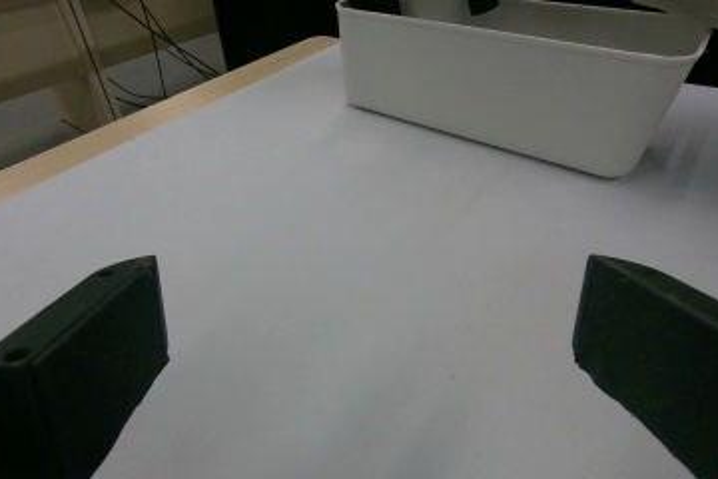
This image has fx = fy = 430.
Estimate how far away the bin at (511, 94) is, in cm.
34.0
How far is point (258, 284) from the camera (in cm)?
26.6
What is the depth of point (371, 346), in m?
0.230
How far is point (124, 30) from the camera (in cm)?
151.2
